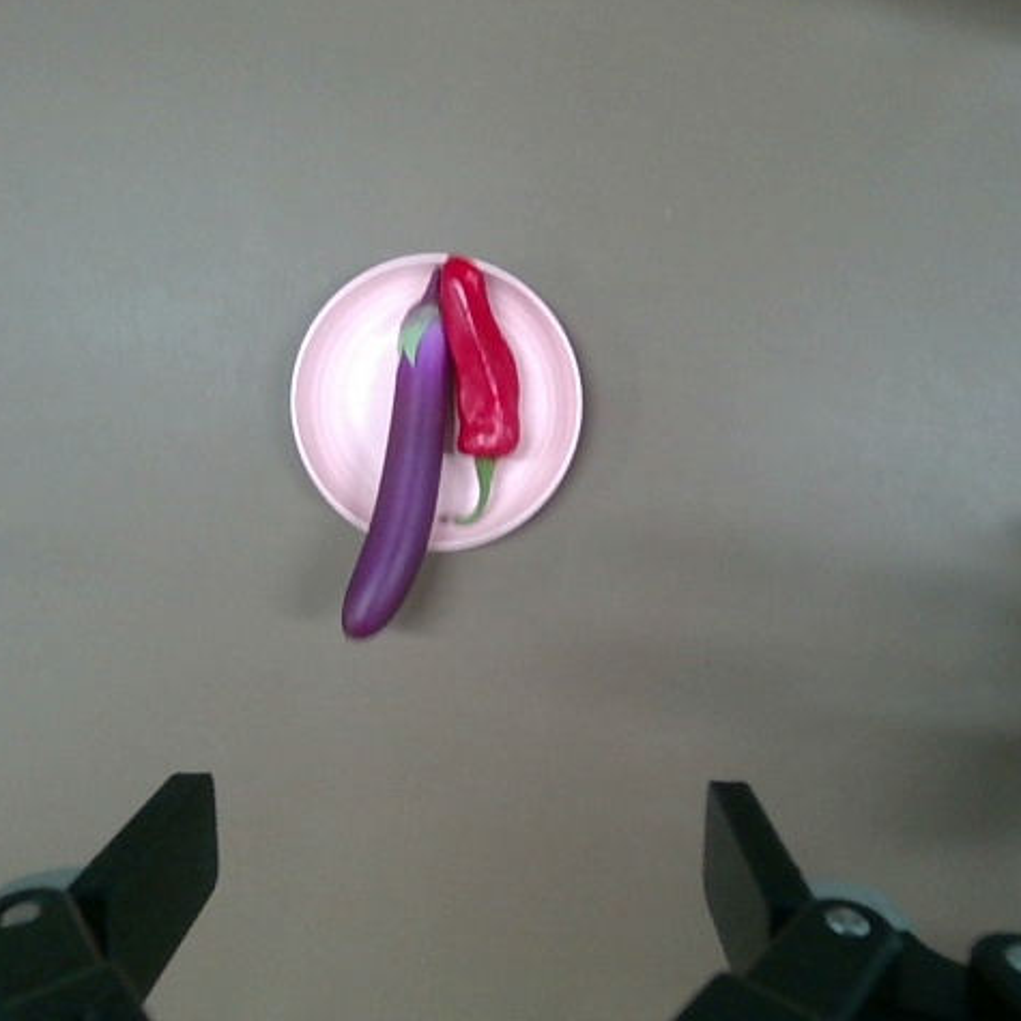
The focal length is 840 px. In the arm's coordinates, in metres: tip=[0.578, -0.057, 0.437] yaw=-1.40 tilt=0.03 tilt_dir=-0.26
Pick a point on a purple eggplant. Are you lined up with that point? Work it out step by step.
Purple eggplant: at (409, 484)
Spot straight below the gripper: (493, 563)
Error right in the image ≈ -0.053 m
Error up in the image ≈ 0.060 m
Image right, in the arm's axes = (cos(yaw), sin(yaw)) = (cos(-1.40), sin(-1.40)) = (0.170, -0.985)
Image up, in the arm's axes = (-sin(yaw), cos(yaw)) = (0.985, 0.170)
Move = error right × image right + error up × image up = -0.053 × (0.170, -0.985) + 0.060 × (0.985, 0.170) = (0.050, 0.062) m
New position = tip + move = (0.578, -0.057) + (0.050, 0.062) = (0.628, 0.005) m
Length of the move = √(0.050² + 0.062²) = 0.080 m
Lined up (within 0.02 m)? 0.080 ≥ 0.02, so no
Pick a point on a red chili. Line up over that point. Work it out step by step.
Red chili: at (486, 366)
Spot straight below the gripper: (493, 563)
Error right in the image ≈ -0.001 m
Error up in the image ≈ 0.136 m
Image right, in the arm's axes = (cos(yaw), sin(yaw)) = (cos(-1.40), sin(-1.40)) = (0.170, -0.985)
Image up, in the arm's axes = (-sin(yaw), cos(yaw)) = (0.985, 0.170)
Move = error right × image right + error up × image up = -0.001 × (0.170, -0.985) + 0.136 × (0.985, 0.170) = (0.134, 0.024) m
New position = tip + move = (0.578, -0.057) + (0.134, 0.024) = (0.712, -0.033) m
Length of the move = √(0.134² + 0.024²) = 0.136 m
Lined up to begin with (within 0.02 m)? 0.136 ≥ 0.02, so no
